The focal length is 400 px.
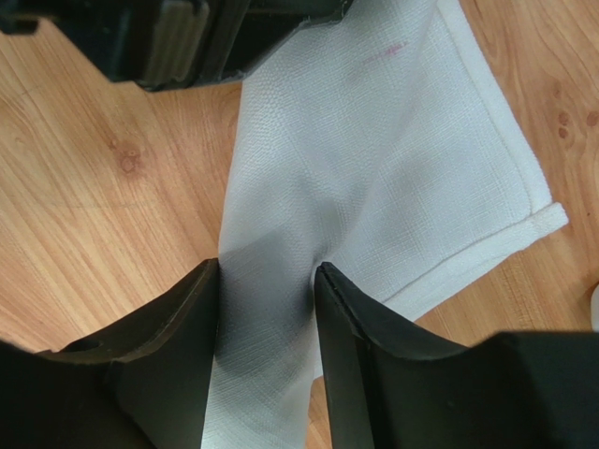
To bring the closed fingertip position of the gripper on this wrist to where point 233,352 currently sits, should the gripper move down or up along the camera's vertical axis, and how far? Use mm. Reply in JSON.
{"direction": "down", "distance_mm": 28}

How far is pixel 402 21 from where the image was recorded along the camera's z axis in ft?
0.435

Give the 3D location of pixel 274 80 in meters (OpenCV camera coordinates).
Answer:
(-0.008, -0.045, 0.124)

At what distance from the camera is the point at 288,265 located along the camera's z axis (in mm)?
138

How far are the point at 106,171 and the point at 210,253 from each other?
0.053 metres

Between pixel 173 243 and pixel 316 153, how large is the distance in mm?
72

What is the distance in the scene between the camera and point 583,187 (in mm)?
166

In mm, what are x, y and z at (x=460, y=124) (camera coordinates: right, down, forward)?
(59, -37, 154)

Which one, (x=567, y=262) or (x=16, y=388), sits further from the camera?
(x=567, y=262)

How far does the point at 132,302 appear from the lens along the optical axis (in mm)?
171

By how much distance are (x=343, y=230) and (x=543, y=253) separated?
0.284ft

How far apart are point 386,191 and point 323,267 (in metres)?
0.045

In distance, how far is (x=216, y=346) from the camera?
13.9 cm

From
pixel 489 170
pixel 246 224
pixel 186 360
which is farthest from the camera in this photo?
pixel 489 170

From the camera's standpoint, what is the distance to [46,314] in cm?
17.0

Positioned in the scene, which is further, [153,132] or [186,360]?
[153,132]

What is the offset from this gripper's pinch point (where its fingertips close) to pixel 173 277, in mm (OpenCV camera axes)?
(-42, 6, 19)

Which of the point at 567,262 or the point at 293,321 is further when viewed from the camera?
the point at 567,262

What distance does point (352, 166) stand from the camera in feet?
0.478

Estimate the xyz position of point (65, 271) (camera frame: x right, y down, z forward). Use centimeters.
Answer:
(-10.0, 2.0, 16.5)

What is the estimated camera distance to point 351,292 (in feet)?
0.357

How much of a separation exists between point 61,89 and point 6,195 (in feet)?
0.164

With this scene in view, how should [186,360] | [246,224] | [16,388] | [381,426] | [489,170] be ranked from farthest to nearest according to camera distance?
[489,170] → [246,224] → [186,360] → [381,426] → [16,388]

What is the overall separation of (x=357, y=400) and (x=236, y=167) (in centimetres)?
8.4

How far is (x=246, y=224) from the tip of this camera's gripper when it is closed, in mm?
24

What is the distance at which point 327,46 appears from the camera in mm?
128

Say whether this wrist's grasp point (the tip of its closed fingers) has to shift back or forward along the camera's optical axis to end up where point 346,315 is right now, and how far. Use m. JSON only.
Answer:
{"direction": "back", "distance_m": 0.057}
